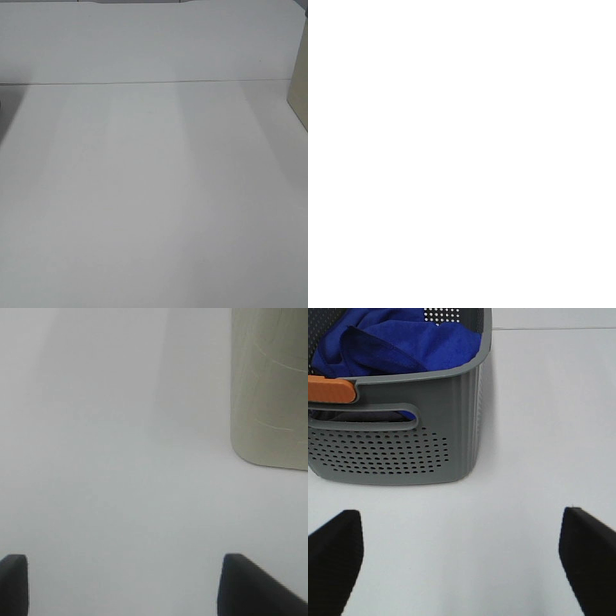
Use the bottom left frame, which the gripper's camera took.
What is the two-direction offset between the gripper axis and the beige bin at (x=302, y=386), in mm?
Right: 141 millimeters, up: 33 millimeters
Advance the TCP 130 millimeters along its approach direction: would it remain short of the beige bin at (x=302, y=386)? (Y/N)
Y
